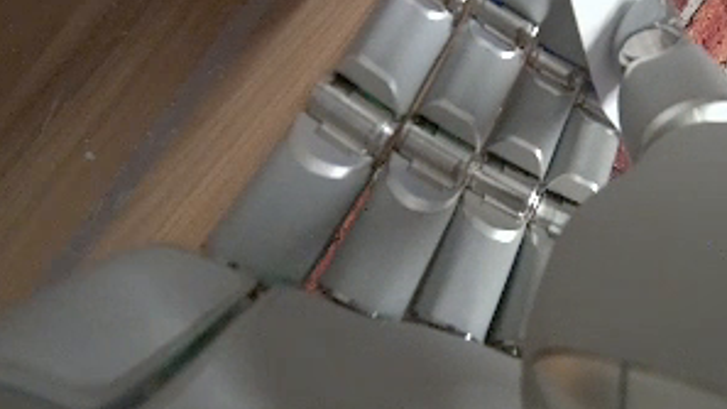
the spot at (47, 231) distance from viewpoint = 0.416 m
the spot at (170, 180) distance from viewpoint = 0.455 m
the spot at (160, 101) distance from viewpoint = 0.412 m
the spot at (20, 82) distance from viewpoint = 0.350 m
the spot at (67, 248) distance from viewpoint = 0.435 m
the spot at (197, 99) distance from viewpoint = 0.429 m
